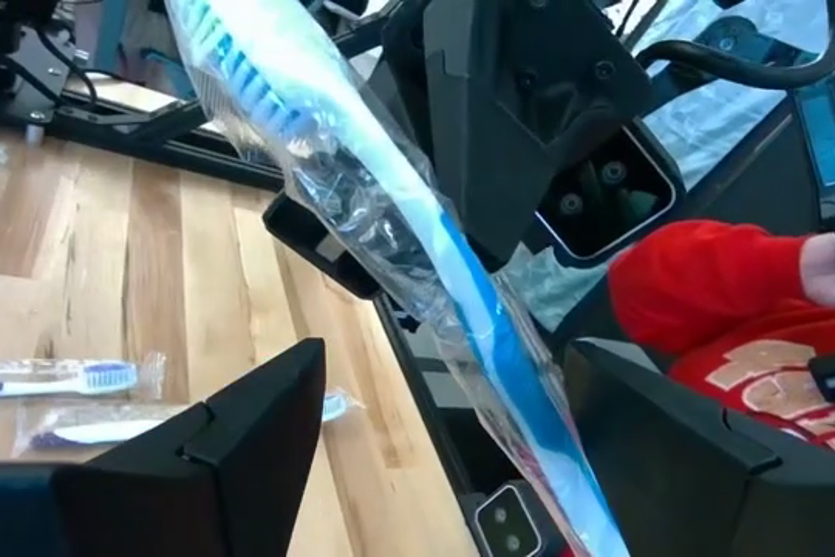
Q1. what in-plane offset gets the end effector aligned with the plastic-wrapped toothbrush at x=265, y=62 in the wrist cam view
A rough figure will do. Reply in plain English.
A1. Pointing the fingers straight at the plastic-wrapped toothbrush at x=265, y=62 calls for a shift of 3cm left and 6cm up.

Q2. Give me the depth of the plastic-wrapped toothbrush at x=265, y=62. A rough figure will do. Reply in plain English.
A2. In camera coordinates, the plastic-wrapped toothbrush at x=265, y=62 has a depth of 8cm.

